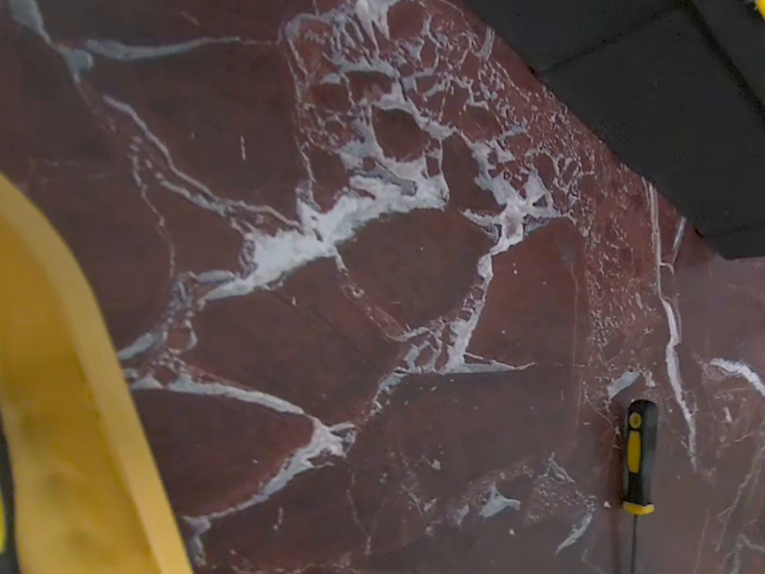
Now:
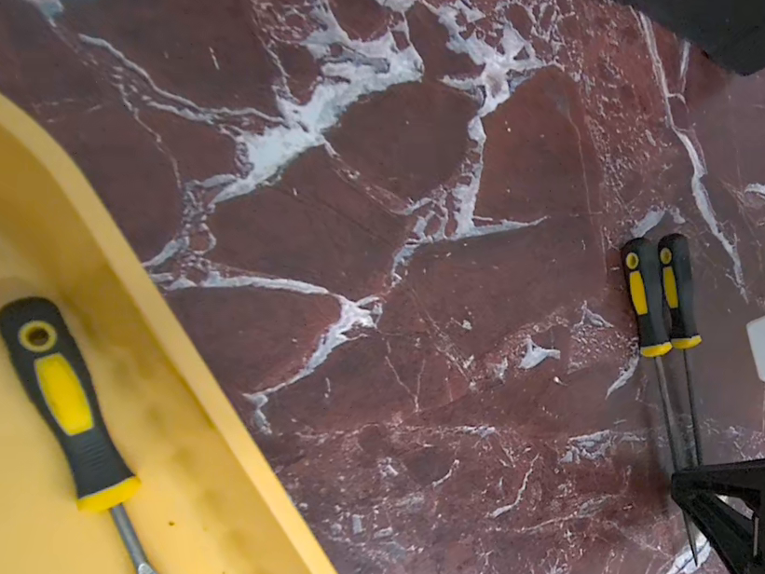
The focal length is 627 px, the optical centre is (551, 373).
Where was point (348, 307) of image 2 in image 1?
[320, 431]
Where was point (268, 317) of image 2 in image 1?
[233, 432]
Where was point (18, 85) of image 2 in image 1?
[18, 135]
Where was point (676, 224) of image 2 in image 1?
[646, 387]
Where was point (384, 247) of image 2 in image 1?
[371, 372]
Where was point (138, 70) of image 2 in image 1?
[158, 145]
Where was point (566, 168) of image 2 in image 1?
[559, 317]
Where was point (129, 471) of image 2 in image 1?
out of view
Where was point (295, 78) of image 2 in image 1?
[321, 184]
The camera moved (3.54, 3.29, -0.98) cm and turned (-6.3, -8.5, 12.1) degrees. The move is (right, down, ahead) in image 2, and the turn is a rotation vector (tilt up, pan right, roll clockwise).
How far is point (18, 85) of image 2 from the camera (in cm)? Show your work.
Match in image 1: (18, 135)
Lens distortion: small, but non-square pixels can throw off triangulation
Depth ≈ 19.4 cm
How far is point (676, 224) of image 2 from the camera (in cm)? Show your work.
Match in image 1: (646, 387)
Lens distortion: small, but non-square pixels can throw off triangulation
Depth ≈ 38.5 cm
